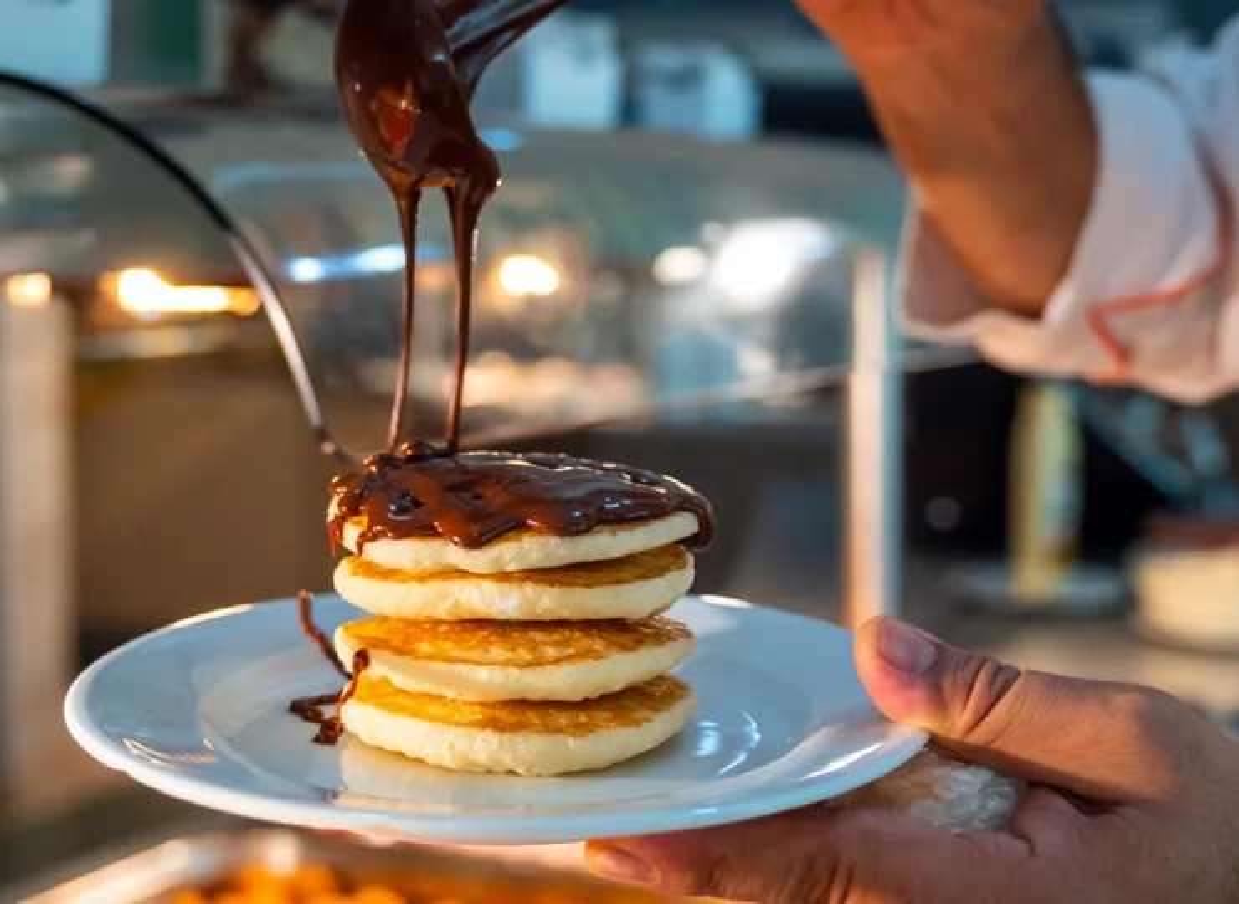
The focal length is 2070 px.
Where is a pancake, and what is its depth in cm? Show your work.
Position in the image: (523, 546)
Opposite edges: (349, 549), (697, 529)
Apparent span = sqrt((697 - 349)**2 + (549 - 529)**2) = 349 px
Physical span ~ 8.1 cm
Depth = focal length * physical span / apparent span = 2070 * 8.1 / 349 = 48.0 cm
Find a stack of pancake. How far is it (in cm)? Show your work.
Position in the image: (519, 645)
Opposite edges: (342, 655), (690, 635)
Apparent span = sqrt((690 - 342)**2 + (655 - 635)**2) = 349 px
Physical span ~ 8.2 cm
Depth = focal length * physical span / apparent span = 2070 * 8.2 / 349 = 48.6 cm
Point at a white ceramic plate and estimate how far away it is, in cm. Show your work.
Position in the image: (273, 764)
Opposite edges: (72, 730), (923, 737)
Apparent span = sqrt((923 - 72)**2 + (737 - 730)**2) = 851 px
Physical span ~ 19.5 cm
Depth = focal length * physical span / apparent span = 2070 * 19.5 / 851 = 47.4 cm
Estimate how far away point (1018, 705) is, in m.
0.48
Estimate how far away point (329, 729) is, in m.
0.49
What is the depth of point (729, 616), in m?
0.57
